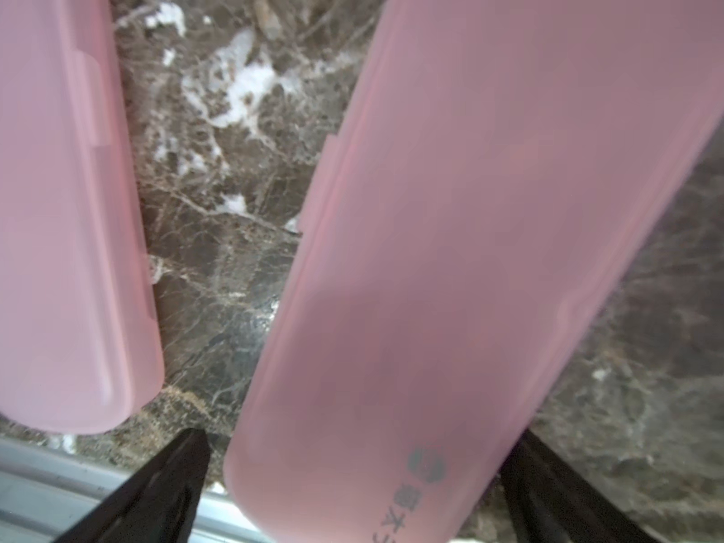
Lateral offset, tool tip to the pink case at (22, 125)? Tell me briefly.
Looks like 10.3 cm to the left.
How far is the pink case at (22, 125) from where the picture was taken? Tell me briefly.
9.5 cm, roughly.
Need the vertical delta between the gripper's pointing axis and the pink case at (22, 125) in tool coordinates. Tell me briefly.
Looks like 8.4 cm up.
